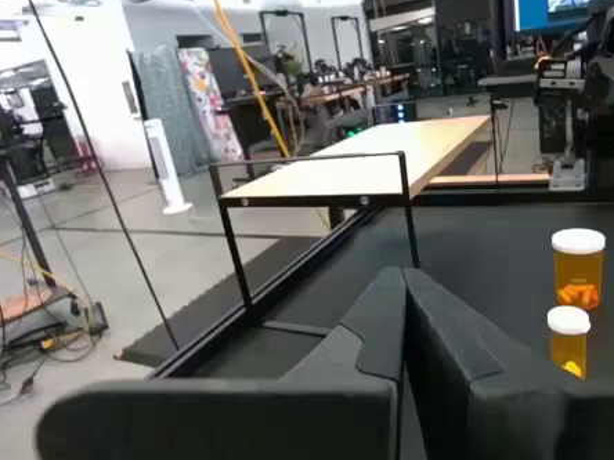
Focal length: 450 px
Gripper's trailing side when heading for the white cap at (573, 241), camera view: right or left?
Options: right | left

left

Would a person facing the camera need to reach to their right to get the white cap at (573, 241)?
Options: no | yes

no

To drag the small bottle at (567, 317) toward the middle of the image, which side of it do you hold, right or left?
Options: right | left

left

